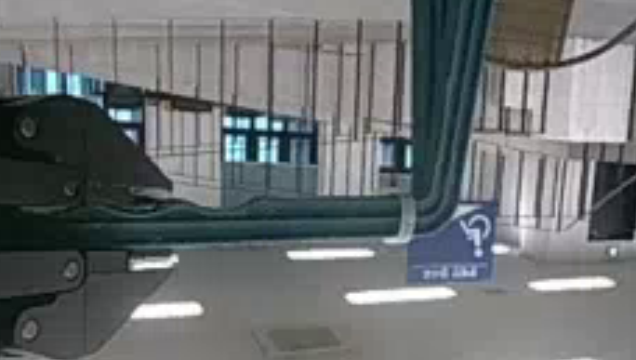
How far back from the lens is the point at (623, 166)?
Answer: That's 21.1 feet.
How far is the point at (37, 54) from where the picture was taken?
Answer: The depth is 16.5 feet.
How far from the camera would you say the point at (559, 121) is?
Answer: Close to 16.4 feet.
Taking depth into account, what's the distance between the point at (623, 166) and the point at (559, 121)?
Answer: It comes to 6.6 feet.
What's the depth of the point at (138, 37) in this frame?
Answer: Depth: 16.3 feet.
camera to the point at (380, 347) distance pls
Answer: Estimated at 15.1 feet.
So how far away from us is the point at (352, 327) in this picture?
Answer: Approximately 16.4 feet.
